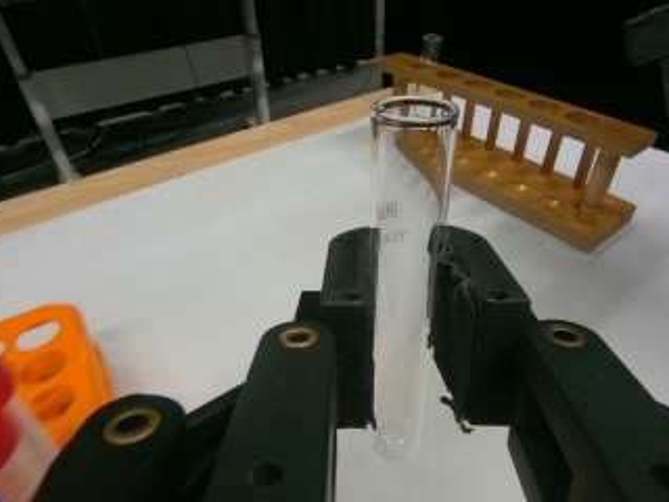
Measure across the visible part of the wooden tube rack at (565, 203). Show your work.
True size ≈ 8.8 cm
Opposite edges: (485, 199), (520, 91)
Size in the image = sqrt((520 - 485)^2 + (199 - 91)^2) = 114 px
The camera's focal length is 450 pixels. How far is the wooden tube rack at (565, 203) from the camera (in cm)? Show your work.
Depth = focal length * true size / size in the image = 450 * 8.8 / 114 = 34.7 cm
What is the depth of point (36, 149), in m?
1.81
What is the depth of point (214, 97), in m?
2.17
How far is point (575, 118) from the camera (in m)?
0.32
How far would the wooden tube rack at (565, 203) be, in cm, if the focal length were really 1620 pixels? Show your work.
Depth = focal length * true size / size in the image = 1620 * 8.8 / 114 = 125.1 cm
